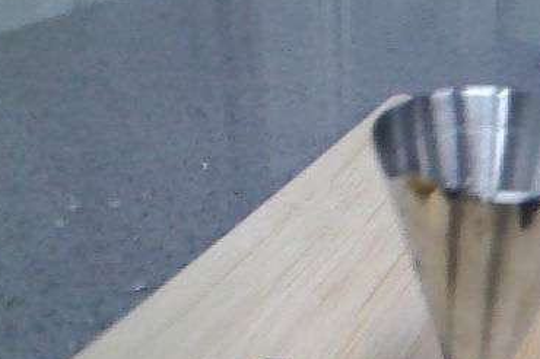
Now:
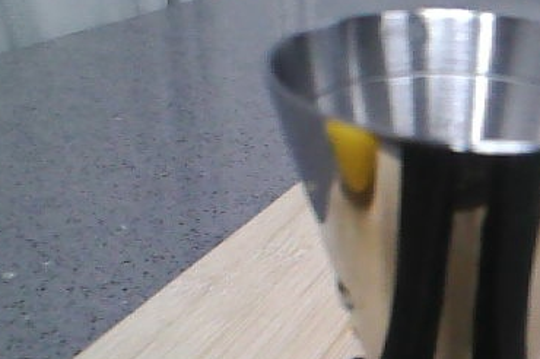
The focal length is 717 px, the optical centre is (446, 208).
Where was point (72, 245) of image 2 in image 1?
[163, 180]
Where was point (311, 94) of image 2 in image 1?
moved
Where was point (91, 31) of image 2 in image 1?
out of view
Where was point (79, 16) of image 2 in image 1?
out of view
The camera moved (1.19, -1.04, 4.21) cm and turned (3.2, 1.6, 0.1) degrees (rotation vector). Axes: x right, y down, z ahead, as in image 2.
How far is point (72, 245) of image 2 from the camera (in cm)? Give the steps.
Match in image 1: (163, 180)
Lens distortion: small
Without the rotation = (163, 180) rotated by (-3.2, -1.6, -0.1) degrees = (140, 220)
Disparity in x = 140 − 72 = 68 px
Pixels from centre = 140 − 446 = -306 px
Depth = (focal length × move right − pixels from centre × move ahead) / disparity = (717 × 1.19 − (-306) × 4.21) / 68 = (853.23 − (-1288.26)) / 68 = 2141.49 / 68 = 31.5 cm
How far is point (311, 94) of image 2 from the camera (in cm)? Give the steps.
Match in image 1: it moved, so can't triangulate
Depth ≈ 9.6 cm
